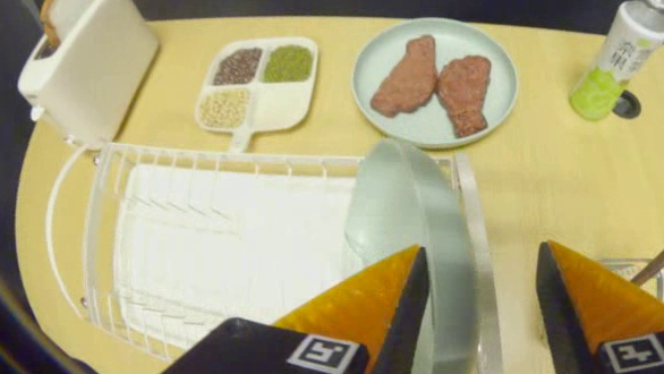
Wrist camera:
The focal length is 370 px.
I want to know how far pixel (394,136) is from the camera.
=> 399 millimetres.
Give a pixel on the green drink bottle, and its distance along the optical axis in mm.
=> (620,53), 254 millimetres
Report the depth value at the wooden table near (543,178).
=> 360 millimetres.
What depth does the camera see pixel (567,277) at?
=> 103 millimetres.
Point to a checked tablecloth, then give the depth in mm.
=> Not visible.
